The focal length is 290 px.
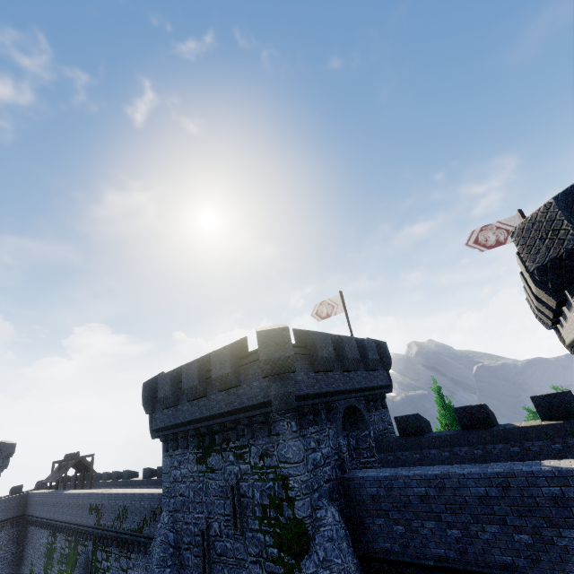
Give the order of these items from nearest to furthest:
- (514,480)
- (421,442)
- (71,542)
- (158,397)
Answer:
(514,480) → (421,442) → (158,397) → (71,542)

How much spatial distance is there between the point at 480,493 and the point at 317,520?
547 centimetres

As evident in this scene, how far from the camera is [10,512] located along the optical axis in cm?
3931

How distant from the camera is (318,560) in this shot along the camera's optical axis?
31.0 feet

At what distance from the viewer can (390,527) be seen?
1055 centimetres

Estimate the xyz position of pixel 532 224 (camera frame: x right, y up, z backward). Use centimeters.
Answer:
(593, 151, -693)

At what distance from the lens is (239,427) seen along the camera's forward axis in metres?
12.7

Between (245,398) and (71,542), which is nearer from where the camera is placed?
(245,398)

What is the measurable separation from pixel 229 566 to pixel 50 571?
36.3 metres

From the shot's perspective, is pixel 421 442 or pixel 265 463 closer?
pixel 265 463

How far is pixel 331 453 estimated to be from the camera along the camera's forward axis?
1236 centimetres

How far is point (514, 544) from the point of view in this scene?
838cm

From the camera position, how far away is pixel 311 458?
1137 cm

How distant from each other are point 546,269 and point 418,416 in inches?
409

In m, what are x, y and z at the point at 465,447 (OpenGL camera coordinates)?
(7.78, -6.96, -12.48)

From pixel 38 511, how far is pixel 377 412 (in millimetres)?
46873

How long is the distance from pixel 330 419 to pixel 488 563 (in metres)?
6.41

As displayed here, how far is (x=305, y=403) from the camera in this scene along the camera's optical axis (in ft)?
38.5

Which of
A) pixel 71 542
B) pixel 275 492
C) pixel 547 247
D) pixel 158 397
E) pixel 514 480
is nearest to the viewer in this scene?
pixel 547 247

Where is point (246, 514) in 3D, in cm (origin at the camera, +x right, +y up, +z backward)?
(-164, -912, -1151)

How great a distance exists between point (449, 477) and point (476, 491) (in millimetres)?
777

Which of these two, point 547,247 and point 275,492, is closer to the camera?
point 547,247

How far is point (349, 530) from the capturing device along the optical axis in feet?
37.2
